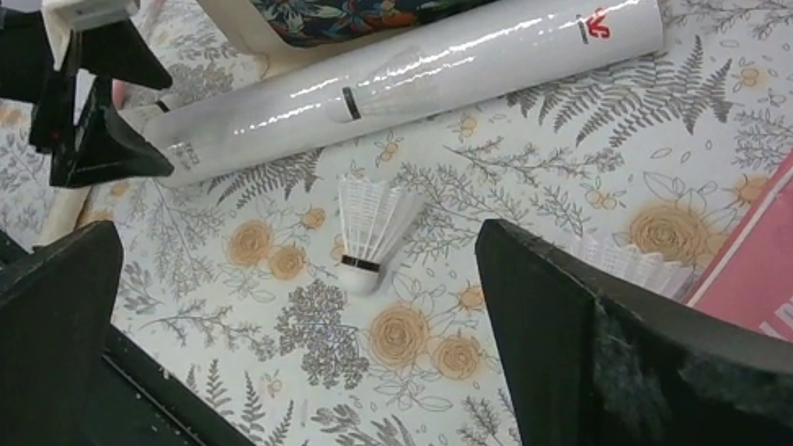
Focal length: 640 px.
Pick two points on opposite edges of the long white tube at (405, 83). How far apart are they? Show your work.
True size ≈ 6.0 cm
Edge pixels: (391, 39), (417, 119)
Size in pixels = sqrt((417 - 391)^2 + (119 - 39)^2) = 84 px
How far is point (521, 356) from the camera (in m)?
0.121
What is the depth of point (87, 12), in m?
0.346
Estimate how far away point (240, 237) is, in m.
0.515
